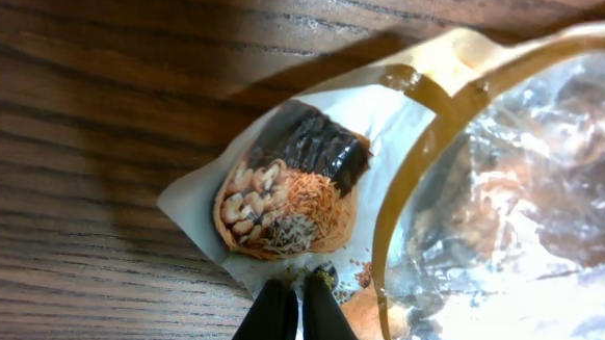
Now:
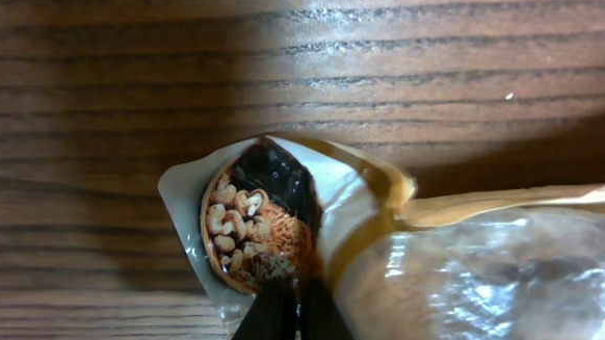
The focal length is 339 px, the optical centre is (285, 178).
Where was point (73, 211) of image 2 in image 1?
[11, 84]
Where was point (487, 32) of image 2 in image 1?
out of view
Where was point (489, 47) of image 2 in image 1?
out of view
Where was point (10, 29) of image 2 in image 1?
out of view
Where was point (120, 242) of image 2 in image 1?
[72, 137]
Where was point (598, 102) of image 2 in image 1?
out of view
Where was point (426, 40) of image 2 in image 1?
out of view
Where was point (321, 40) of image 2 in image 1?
out of view
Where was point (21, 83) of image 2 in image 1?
out of view
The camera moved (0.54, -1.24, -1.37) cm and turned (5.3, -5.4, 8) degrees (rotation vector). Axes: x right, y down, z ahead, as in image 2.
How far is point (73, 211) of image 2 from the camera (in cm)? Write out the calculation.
Match in image 1: (11, 84)
Lens distortion: small
Without the rotation = (11, 84) rotated by (-5.3, 5.4, -8) degrees = (57, 155)
Shift in y = 155 - 211 = -56 px
Pixels from centre = 155 - 178 = -23 px
Depth = (focal length * move down - pixels from centre * move ahead) / shift = (339 * (-1.24) - (-23) * (-1.37)) / (-56) = (-420.36 - 31.51) / (-56) = -451.87 / (-56) = 8.1 cm
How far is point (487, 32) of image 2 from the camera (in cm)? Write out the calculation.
Match in image 1: out of view, so can't triangulate
Depth ~ 8.0 cm
